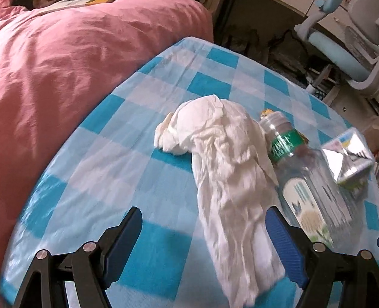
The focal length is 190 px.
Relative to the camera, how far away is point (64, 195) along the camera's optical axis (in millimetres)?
124

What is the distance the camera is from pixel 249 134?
0.14m

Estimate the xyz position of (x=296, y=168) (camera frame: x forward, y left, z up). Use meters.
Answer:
(0.144, -0.094, -0.012)

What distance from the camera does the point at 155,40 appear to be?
0.900ft

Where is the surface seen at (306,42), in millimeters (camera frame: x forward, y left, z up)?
(529, -452, 454)

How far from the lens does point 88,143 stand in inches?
6.09

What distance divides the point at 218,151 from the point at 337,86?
1223 mm

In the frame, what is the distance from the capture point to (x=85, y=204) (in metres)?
0.13

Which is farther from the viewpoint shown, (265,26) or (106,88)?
(265,26)

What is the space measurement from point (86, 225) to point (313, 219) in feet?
0.61

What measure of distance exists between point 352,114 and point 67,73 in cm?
113.4

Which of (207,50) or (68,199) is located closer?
(68,199)

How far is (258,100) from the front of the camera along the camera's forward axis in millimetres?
258

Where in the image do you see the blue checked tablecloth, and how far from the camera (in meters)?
(150, 115), 0.190 meters

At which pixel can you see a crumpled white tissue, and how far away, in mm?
(228, 181), 124 mm

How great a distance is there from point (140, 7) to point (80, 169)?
35.2 centimetres

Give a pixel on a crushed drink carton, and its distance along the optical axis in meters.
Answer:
(348, 157), 0.115 meters

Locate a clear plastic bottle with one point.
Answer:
(303,175)

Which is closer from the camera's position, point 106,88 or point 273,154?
point 273,154

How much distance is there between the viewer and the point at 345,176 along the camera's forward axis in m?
0.11

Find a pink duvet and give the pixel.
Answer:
(53, 70)

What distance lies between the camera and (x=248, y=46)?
3.378 ft
